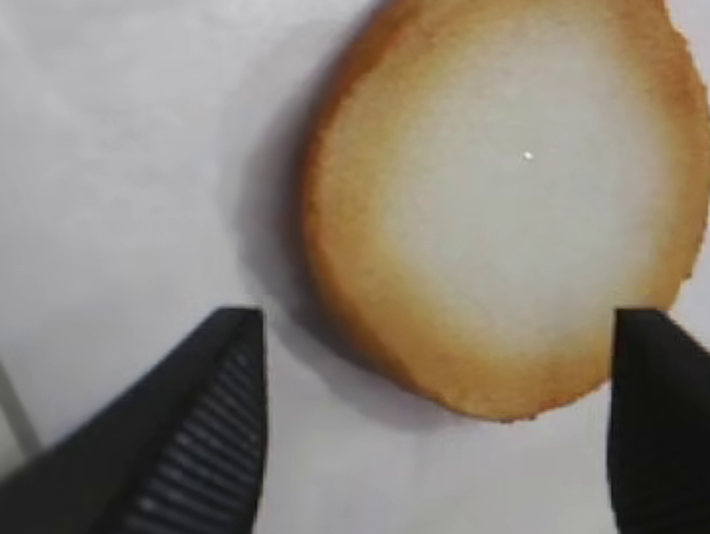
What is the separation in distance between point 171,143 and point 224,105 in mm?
12

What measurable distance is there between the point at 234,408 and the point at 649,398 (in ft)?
0.143

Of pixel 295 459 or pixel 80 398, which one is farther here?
pixel 295 459

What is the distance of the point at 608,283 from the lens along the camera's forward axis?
0.205 meters

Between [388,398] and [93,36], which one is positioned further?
[388,398]

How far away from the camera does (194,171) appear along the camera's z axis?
0.181 meters

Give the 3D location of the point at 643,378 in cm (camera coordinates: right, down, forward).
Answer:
(3.1, 1.2, 10.3)

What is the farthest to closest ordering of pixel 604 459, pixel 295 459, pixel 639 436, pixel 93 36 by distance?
1. pixel 604 459
2. pixel 295 459
3. pixel 93 36
4. pixel 639 436

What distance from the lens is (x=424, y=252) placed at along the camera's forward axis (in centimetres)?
18.6

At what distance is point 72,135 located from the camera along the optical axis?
0.171 m

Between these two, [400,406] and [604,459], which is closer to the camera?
[400,406]

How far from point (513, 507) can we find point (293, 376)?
0.066m

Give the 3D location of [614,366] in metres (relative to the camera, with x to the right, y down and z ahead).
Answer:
(0.031, 0.012, 0.117)

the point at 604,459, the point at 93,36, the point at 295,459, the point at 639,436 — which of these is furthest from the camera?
the point at 604,459

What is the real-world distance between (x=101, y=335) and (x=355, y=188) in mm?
52

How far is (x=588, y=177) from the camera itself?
19.8cm

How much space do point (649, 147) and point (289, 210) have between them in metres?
0.078

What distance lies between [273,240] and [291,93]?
0.094 feet

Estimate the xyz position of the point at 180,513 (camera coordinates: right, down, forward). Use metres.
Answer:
(-0.015, 0.021, 0.091)

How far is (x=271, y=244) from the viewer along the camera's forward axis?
191mm

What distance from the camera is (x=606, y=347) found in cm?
20.8

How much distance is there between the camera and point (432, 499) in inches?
8.62

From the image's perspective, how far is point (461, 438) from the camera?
21.9 centimetres
